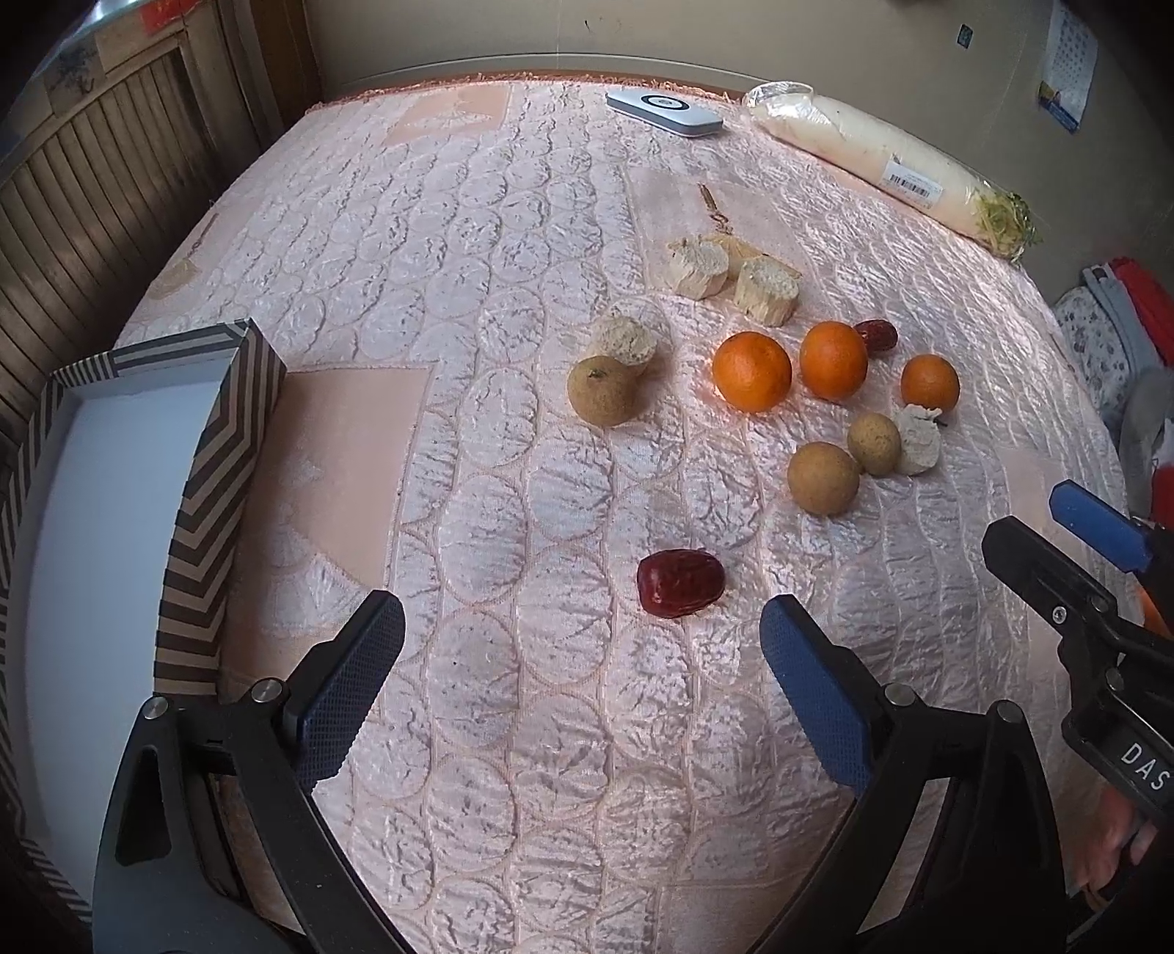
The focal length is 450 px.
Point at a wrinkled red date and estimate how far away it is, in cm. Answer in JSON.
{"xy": [674, 581], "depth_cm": 12.9}
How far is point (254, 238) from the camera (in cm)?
22.0
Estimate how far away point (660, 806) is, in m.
0.114
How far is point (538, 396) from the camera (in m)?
0.173
